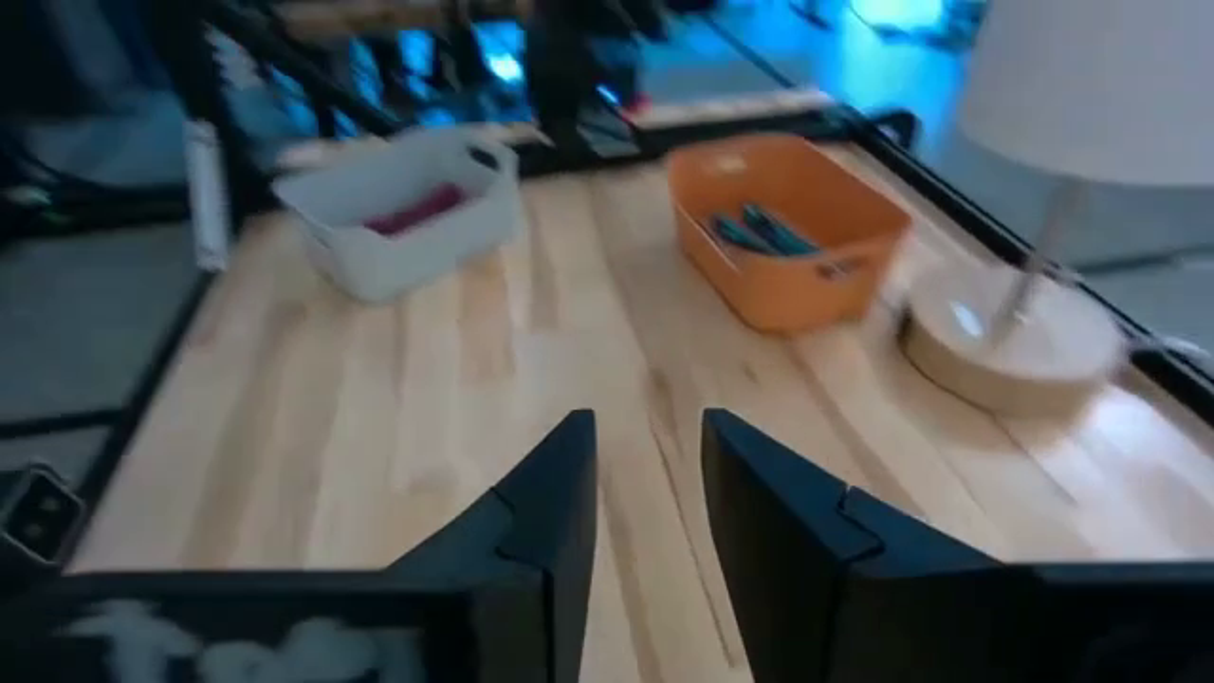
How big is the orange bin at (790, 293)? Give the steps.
Physical size ≈ 21.3 cm
Edges: (671, 156), (870, 298)
Apparent size = √((870 - 671)² + (298 - 156)²) = 244 px
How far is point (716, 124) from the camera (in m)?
0.785
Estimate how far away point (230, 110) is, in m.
0.621
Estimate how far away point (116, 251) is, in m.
0.645
